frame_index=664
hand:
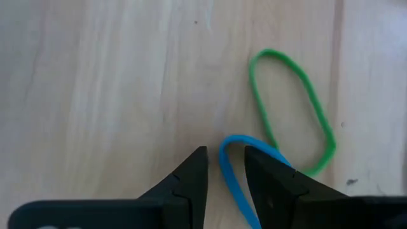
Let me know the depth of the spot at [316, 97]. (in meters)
About 0.114 metres.
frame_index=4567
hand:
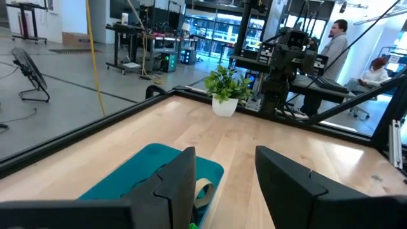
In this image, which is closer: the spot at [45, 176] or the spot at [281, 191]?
The spot at [281, 191].
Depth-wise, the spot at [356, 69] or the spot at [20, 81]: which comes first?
The spot at [20, 81].
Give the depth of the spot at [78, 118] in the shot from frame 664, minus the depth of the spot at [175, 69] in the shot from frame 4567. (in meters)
-4.929 metres.
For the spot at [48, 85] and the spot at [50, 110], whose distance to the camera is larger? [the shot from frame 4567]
The spot at [48, 85].
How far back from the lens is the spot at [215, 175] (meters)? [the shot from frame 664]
About 0.109 metres.
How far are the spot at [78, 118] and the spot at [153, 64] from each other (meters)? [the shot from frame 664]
About 0.048 metres.
